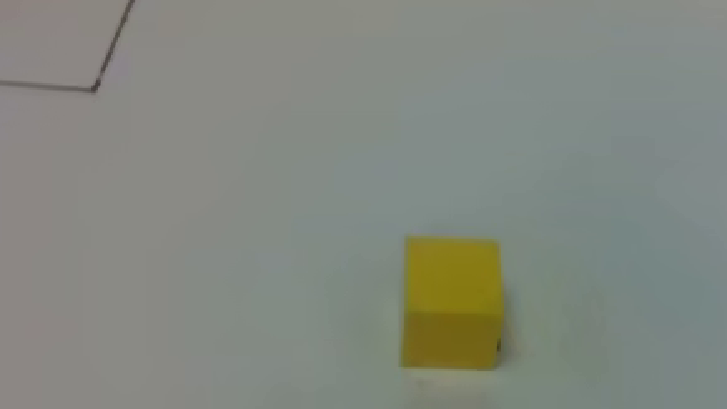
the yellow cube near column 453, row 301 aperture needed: 4.0 cm.
